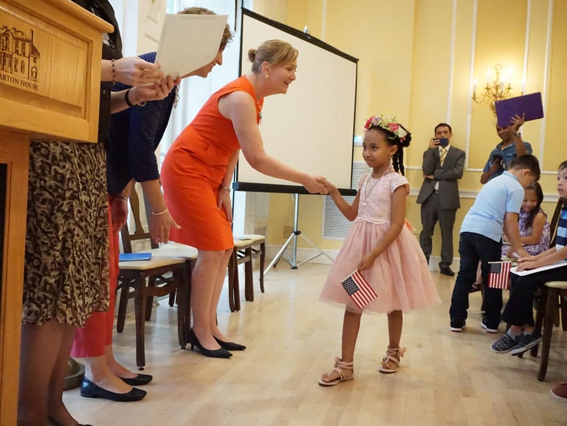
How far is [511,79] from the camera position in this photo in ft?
19.5

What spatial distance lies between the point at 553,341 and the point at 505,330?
282 mm

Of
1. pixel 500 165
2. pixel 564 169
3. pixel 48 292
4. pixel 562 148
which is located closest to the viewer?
pixel 48 292

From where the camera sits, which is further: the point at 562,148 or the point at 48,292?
the point at 562,148

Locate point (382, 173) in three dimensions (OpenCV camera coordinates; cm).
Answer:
(43, -17, 239)

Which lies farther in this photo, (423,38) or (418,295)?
(423,38)

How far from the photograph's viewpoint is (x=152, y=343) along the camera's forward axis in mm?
2680

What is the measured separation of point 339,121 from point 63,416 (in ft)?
14.9

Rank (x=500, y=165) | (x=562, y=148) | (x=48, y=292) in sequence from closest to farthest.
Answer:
(x=48, y=292), (x=500, y=165), (x=562, y=148)

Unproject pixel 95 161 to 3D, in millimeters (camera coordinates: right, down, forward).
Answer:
(-447, -123, 1320)

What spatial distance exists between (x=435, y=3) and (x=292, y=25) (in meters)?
1.60

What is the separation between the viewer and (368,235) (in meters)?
2.31

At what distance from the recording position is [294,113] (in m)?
5.06

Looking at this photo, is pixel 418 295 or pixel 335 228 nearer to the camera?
pixel 418 295

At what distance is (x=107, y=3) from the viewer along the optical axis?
53.7 inches

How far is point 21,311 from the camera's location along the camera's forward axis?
897 millimetres

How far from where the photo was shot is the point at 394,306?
2.26 m

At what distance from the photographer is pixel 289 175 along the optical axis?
215 cm

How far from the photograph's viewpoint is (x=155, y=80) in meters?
1.20

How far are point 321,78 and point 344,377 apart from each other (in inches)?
143

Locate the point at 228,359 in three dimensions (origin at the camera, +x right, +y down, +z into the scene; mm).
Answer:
(-248, 653, 2478)

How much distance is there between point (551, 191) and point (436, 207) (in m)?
1.22

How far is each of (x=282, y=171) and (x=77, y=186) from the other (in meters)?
1.05
